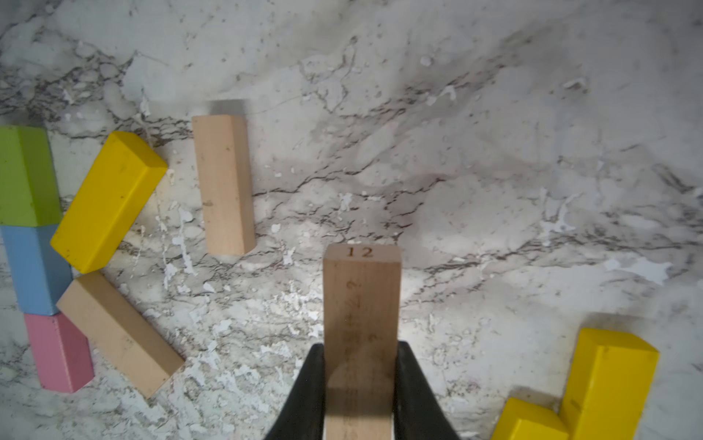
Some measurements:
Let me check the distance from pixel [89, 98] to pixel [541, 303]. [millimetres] about 304 mm
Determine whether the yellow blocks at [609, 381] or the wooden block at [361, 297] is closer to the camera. the wooden block
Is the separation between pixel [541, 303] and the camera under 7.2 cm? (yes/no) no
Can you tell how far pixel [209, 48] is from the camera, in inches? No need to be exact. about 6 in
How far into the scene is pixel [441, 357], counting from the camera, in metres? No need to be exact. about 0.16 m
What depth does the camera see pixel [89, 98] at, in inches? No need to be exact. about 6 in
